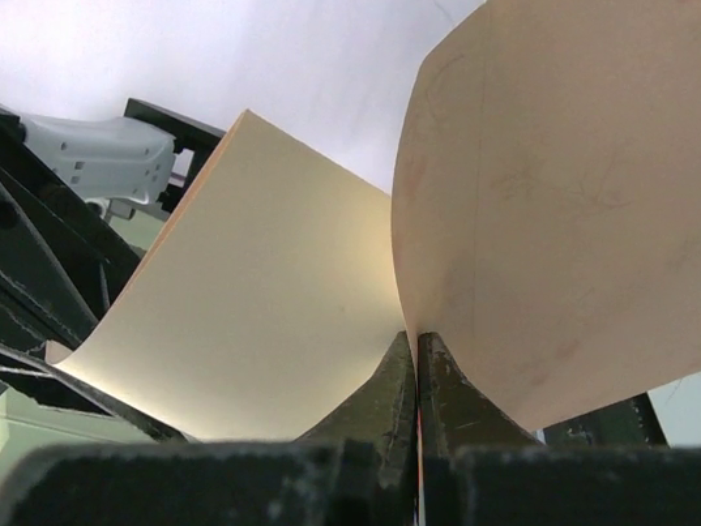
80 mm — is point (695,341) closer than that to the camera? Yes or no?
no
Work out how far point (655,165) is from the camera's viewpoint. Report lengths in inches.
Point (655,165) appears at a camera distance of 5.2 in.
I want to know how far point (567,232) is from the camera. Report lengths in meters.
In this image, the depth of point (567,232) is roughly 0.140 m.
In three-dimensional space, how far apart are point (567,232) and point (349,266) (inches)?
A string stretched from point (567,232) to point (349,266) would measure 2.2 in.
